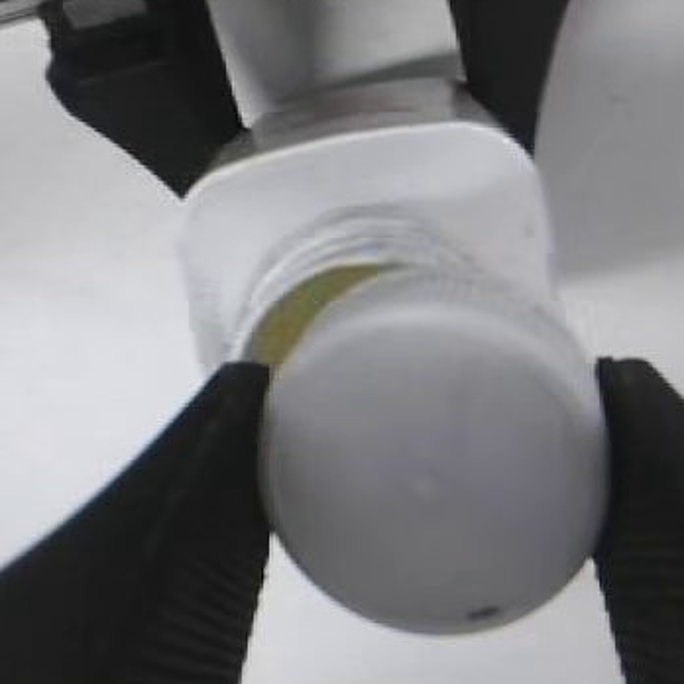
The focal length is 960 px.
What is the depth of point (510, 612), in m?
0.109
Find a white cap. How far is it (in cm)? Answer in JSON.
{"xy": [433, 451], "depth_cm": 10.6}
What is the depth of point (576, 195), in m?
0.249
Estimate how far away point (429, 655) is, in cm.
26.9
